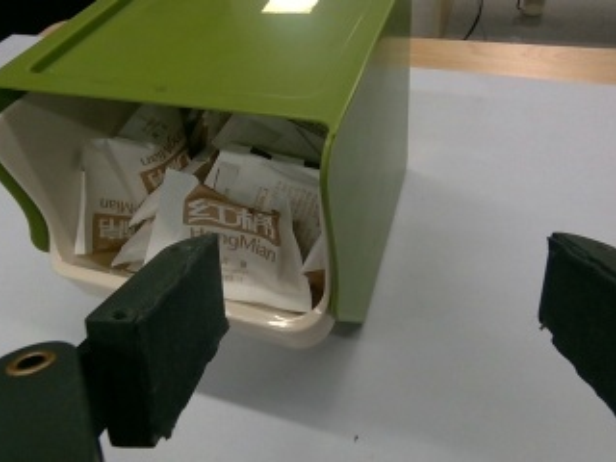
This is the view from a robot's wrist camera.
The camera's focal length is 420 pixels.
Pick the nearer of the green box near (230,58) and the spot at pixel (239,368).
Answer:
the green box near (230,58)
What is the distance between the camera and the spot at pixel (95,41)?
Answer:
0.179 m
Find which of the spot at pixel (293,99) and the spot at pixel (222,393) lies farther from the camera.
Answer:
the spot at pixel (222,393)
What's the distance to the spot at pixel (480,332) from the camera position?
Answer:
0.203 m
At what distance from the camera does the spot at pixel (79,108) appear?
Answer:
0.198 m
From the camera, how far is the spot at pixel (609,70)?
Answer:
0.336 m
